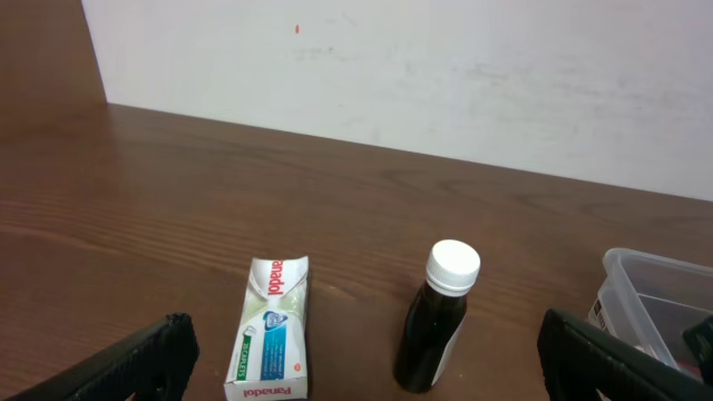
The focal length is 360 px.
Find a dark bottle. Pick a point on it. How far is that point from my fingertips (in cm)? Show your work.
Where the fingertips would meet: pixel (355, 329), depth ≈ 9.5 cm
Dark bottle: pixel (437, 312), depth ≈ 22.0 cm
Forward = object depth - fingertip depth = 22.0 - 9.5 = 12.5 cm
Right of the fingertips ≈ 4.8 cm
Down from the fingertips ≈ 3.4 cm
Distance = √(forward² + right² + down²) = √(12.5² + 4.8² + 3.4²) = 13.8 cm
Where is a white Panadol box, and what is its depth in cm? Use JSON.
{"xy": [265, 378], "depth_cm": 22.4}
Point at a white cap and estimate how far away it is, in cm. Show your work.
Location: (453, 260)
Edge pixels: (443, 294), (461, 242)
Size in pixels = √((461 - 443)² + (294 - 242)²) = 55 px
Physical size ≈ 3.5 cm
Depth = focal length · physical size / size in pixels = 360 · 3.5 / 55 = 22.9 cm
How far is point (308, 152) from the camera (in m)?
0.593
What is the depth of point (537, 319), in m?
0.333
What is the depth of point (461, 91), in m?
0.569
